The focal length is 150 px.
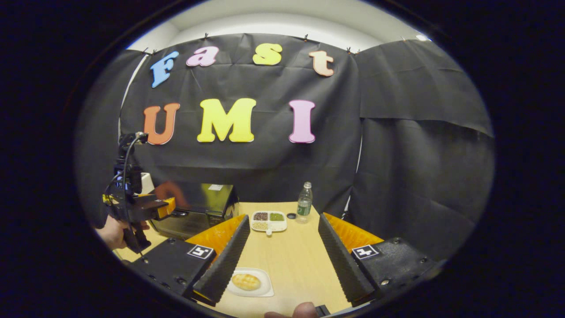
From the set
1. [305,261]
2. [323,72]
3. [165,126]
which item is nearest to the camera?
[305,261]

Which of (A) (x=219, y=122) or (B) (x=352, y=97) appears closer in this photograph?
(A) (x=219, y=122)

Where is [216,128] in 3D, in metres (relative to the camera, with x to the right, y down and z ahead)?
(-0.393, -0.221, 0.745)

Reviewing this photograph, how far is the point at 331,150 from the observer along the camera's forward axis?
916 millimetres

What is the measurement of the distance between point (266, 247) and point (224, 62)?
1185 millimetres

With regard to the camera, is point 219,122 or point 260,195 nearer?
point 219,122

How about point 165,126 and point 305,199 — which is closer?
point 305,199

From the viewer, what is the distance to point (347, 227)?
0.110 metres

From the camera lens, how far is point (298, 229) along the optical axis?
0.534 m

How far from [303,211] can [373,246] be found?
1.701 feet

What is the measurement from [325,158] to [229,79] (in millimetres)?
865

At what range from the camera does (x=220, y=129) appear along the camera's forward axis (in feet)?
2.463

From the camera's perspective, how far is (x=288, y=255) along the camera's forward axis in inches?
15.14

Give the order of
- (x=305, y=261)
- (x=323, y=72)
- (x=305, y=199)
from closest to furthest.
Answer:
(x=305, y=261)
(x=305, y=199)
(x=323, y=72)

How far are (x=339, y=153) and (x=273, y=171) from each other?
1.566 ft

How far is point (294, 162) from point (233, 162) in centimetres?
36.3

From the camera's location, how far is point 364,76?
80.9 centimetres

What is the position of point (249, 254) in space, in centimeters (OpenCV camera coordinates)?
(-11.9, 35.8, 37.5)

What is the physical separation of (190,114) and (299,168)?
791 millimetres

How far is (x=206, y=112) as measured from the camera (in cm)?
70.9

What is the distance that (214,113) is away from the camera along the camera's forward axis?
0.724 m

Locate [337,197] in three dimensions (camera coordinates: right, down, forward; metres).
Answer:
(0.397, 0.299, 0.974)

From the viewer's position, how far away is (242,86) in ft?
2.417
